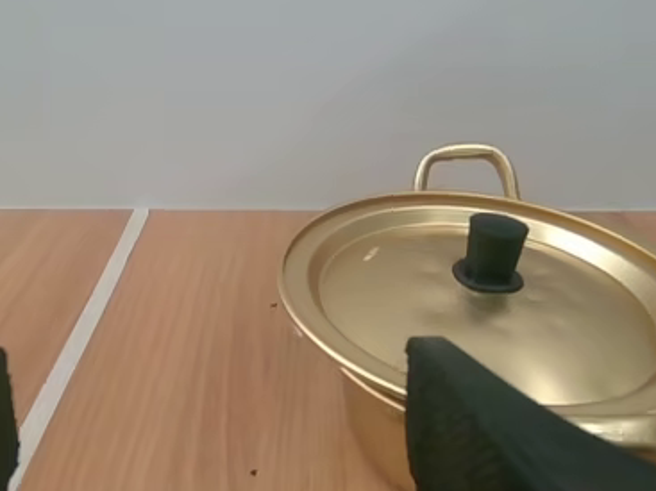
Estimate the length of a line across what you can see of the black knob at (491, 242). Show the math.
True size: about 3.1 cm
Opposite edges: (487, 292), (494, 214)
Size in the image = sqrt((494 - 487)^2 + (292 - 214)^2) = 78 px
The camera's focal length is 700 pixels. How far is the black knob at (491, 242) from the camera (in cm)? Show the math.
Distance from the camera = focal length * true size / size in the image = 700 * 3.1 / 78 = 27.8 cm
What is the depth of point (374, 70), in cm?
45.0
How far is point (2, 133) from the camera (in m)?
0.490
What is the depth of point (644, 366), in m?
0.243
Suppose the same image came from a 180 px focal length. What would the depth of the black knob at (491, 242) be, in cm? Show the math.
Distance from the camera = focal length * true size / size in the image = 180 * 3.1 / 78 = 7.2 cm
